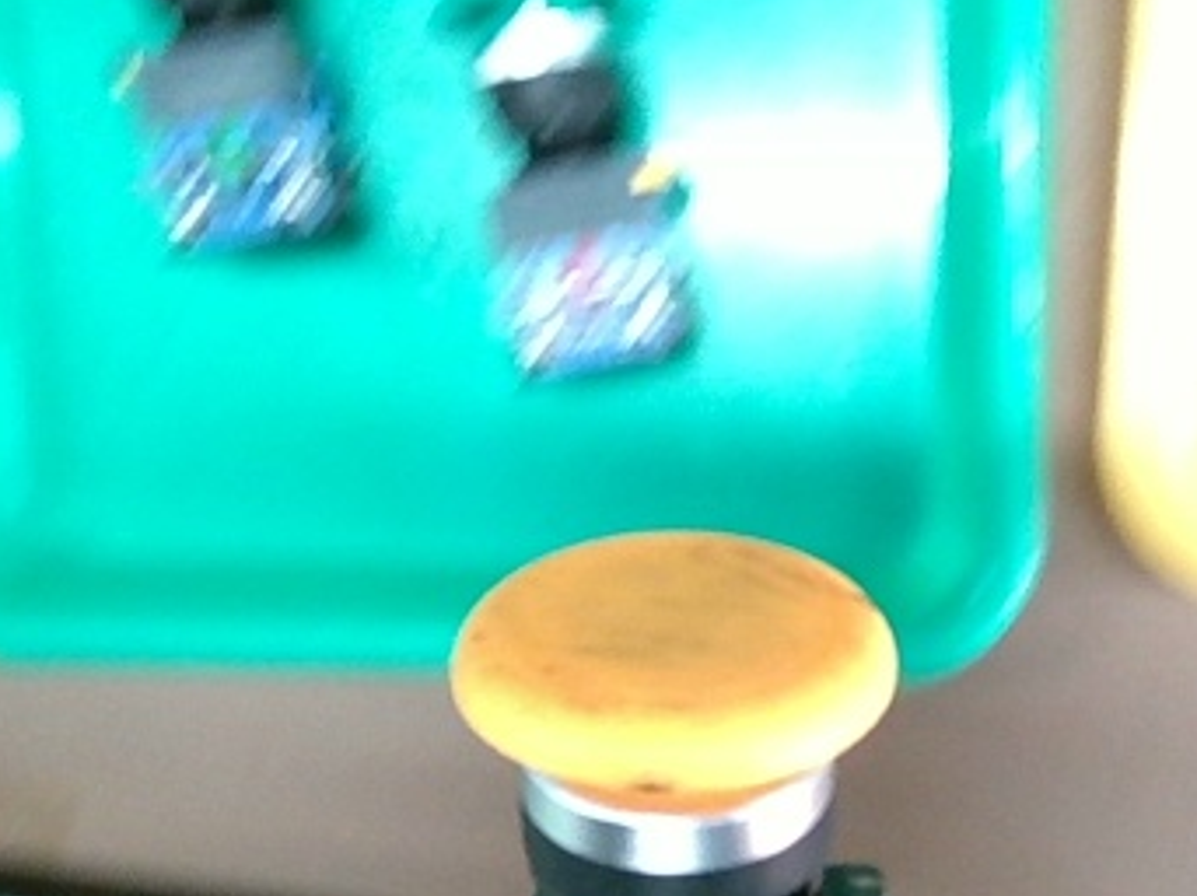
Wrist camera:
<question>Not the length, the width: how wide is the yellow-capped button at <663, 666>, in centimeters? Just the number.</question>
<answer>4.1</answer>
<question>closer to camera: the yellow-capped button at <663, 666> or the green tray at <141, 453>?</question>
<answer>yellow-capped button</answer>
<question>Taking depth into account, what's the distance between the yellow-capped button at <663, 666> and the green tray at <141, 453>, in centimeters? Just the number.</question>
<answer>23.2</answer>
